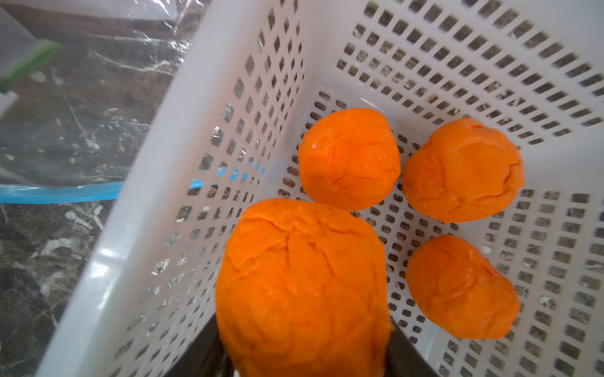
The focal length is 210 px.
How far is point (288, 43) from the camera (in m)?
0.11
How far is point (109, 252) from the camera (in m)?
0.07
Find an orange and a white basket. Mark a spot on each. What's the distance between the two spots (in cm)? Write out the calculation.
Orange: pixel (349, 156), depth ≈ 12.5 cm
White basket: pixel (435, 62), depth ≈ 13.7 cm
Gap across the image ≈ 8.3 cm
Depth gap = 13.7 − 12.5 = 1.2 cm
Total distance = √(gap across the image² + depth gap²) = √(8.3² + 1.2²) = 8.4 cm
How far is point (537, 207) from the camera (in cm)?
16.7
